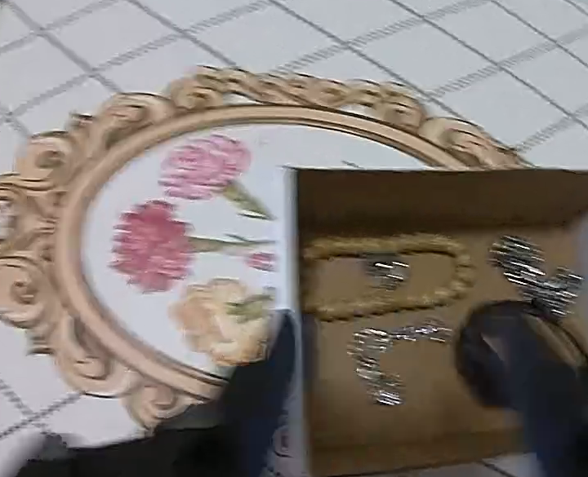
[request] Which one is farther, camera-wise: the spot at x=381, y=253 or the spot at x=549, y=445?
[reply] Probably the spot at x=381, y=253.
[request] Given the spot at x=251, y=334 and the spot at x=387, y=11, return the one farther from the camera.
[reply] Farther: the spot at x=387, y=11
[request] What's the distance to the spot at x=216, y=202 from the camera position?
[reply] I'd estimate 0.266 m.
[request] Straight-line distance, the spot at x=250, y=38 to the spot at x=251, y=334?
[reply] Looks like 0.180 m.
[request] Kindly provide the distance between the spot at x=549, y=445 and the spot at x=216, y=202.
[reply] roughly 0.213 m
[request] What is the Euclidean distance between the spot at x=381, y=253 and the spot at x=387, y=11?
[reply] About 0.174 m.
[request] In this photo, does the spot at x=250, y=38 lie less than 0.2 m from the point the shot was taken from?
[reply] No
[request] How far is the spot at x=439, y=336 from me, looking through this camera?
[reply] 0.247 m or so.
